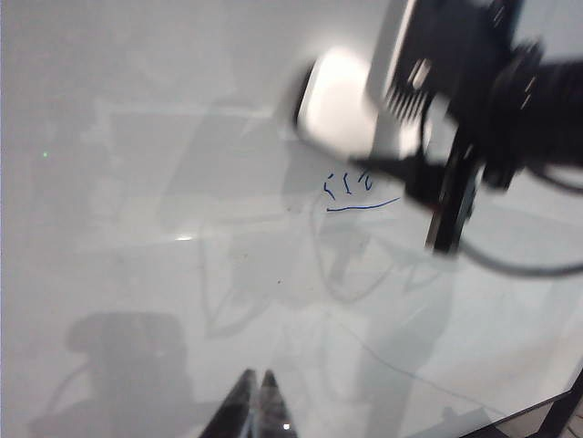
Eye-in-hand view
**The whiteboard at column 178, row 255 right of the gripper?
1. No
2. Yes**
1

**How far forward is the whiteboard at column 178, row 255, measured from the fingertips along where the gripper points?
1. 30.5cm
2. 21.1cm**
2

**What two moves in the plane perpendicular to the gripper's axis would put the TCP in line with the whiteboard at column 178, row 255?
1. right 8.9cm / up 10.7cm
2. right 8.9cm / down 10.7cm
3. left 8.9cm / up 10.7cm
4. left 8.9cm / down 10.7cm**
4

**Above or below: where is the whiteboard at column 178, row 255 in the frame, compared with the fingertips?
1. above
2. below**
1

